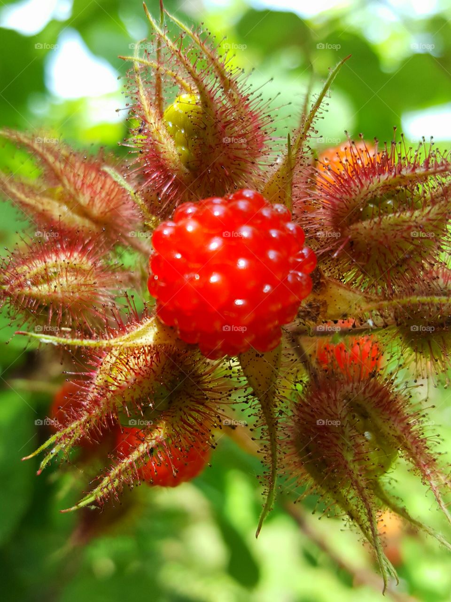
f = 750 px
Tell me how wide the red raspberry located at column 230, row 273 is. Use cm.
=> 1.3 cm
